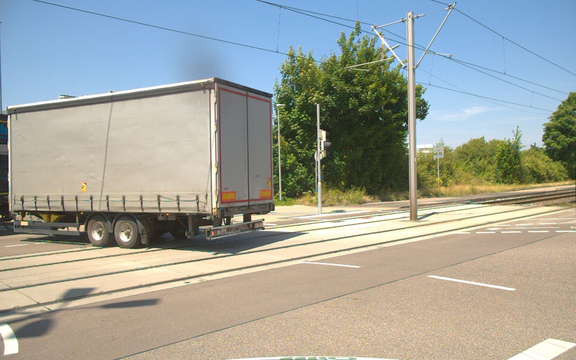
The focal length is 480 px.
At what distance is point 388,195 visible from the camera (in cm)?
3211

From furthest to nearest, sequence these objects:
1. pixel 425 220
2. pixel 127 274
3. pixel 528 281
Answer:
pixel 425 220
pixel 127 274
pixel 528 281

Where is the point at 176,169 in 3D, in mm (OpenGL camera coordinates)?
(-2664, 170, -11071)

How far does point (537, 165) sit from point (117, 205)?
51521 millimetres

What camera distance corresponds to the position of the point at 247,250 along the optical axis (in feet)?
37.5

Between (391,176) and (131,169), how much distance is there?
2605 cm

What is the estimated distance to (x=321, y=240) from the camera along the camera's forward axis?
12.8 metres

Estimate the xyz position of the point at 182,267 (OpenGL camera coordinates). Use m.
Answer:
(-2.12, -1.66, -9.35)

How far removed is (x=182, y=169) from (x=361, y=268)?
476 centimetres

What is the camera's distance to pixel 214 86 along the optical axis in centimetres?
1060

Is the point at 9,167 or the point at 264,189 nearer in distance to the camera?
the point at 264,189

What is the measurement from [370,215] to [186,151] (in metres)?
10.9

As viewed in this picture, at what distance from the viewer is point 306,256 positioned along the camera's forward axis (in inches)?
408

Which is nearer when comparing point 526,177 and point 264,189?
point 264,189

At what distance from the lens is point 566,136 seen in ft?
195

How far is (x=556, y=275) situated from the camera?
733 cm

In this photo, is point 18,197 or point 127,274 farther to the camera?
point 18,197

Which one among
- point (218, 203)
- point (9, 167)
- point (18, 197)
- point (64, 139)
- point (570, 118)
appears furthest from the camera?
point (570, 118)

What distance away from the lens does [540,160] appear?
54.8 meters

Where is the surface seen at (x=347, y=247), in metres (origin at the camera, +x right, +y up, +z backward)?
(1.31, -1.59, -11.58)

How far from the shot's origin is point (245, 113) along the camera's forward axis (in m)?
11.1

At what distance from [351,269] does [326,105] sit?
71.3ft

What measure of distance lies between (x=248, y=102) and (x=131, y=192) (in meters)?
3.61
